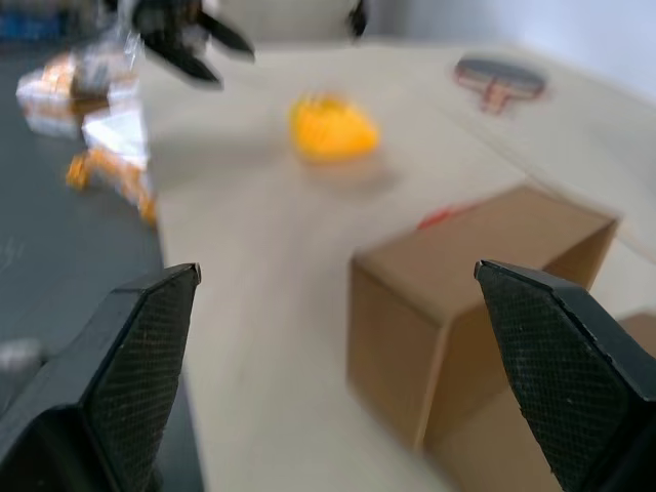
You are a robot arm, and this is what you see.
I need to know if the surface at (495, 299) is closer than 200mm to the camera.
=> Yes
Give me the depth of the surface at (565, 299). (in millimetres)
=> ~72mm
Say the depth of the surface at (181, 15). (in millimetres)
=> ~371mm
